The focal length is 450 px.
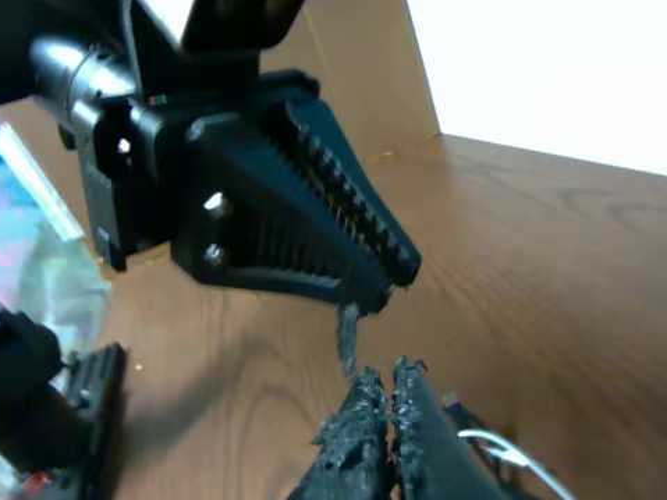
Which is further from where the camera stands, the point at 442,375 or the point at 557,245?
the point at 557,245

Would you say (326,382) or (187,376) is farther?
(187,376)

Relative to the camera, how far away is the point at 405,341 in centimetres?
45.4

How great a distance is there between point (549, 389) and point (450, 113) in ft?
2.603

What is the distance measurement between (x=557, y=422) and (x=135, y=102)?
328mm

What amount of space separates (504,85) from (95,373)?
777 mm

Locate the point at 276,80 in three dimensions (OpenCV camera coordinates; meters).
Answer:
(-0.024, -0.072, 0.194)

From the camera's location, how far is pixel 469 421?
0.337 m

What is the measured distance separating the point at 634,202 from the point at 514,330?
0.263 meters

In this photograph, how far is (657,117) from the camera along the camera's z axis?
1.731 ft

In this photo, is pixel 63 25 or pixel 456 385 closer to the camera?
pixel 63 25

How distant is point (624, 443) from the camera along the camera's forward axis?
0.925 feet

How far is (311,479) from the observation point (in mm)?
61

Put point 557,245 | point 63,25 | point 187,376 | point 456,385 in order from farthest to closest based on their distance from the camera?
point 187,376 > point 557,245 > point 456,385 > point 63,25

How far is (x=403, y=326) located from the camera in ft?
1.563

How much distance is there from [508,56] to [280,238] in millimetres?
739

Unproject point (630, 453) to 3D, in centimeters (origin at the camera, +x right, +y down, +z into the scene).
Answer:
(19.3, 13.3, 27.6)

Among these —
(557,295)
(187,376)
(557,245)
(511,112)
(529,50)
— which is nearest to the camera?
(557,295)

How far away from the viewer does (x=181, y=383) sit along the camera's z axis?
0.539 metres

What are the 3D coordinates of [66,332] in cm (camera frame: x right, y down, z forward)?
(-55.9, 17.3, 99.9)

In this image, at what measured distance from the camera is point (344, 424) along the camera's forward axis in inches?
3.02

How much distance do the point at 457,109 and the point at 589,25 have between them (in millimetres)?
407

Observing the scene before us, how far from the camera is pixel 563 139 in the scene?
69.9 centimetres
